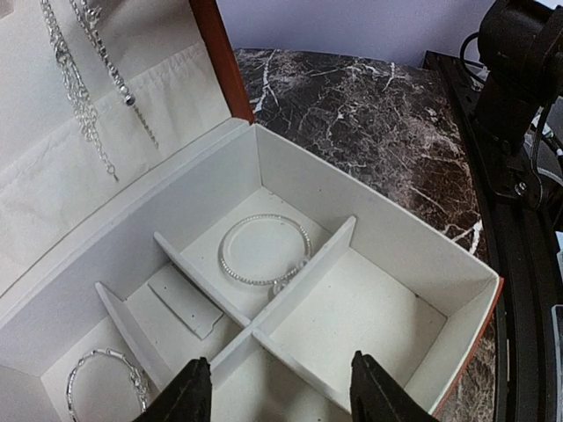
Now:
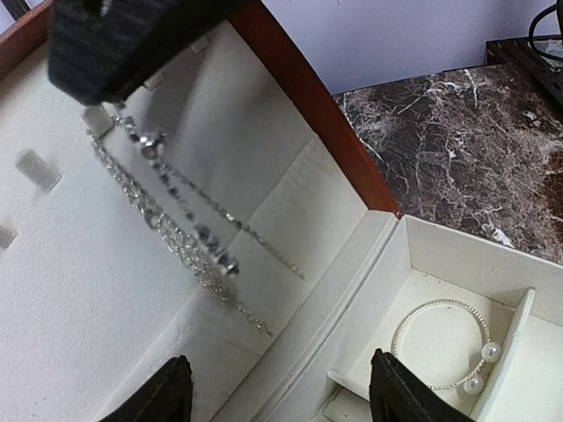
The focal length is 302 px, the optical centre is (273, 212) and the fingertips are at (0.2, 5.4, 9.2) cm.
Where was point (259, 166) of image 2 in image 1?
[149, 47]
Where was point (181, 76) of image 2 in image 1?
out of view
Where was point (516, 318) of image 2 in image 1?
[331, 236]
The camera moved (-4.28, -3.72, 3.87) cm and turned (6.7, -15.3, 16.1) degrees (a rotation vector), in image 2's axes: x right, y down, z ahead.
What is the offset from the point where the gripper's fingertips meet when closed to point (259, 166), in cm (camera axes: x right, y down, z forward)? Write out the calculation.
In image 1: (149, 47)
Lens distortion: too large to triangulate
Estimated depth ≈ 12.8 cm
Right of the camera = (x - centre x) * depth / focal length = (259 - 273) * 12.8 / 302 = -0.6 cm
Down from the camera = (y - centre y) * depth / focal length = (166 - 212) * 12.8 / 302 = -1.9 cm
Offset = (right, down, depth) - fingertips = (-0.6, -1.9, 12.8) - (0.2, 5.4, 9.2) = (-0.8, -7.3, 3.6) cm
Between the fingers? no
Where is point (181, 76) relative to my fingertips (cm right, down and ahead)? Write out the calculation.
In image 1: out of view, so can't triangulate
Estimated depth ≈ 10.5 cm
Right of the camera ≈ -3.6 cm
Down from the camera ≈ -5.3 cm
Offset = (right, down, depth) - fingertips = (-3.6, -5.3, 10.5) - (0.2, 5.4, 9.2) = (-3.8, -10.7, 1.3) cm
Between the fingers? no
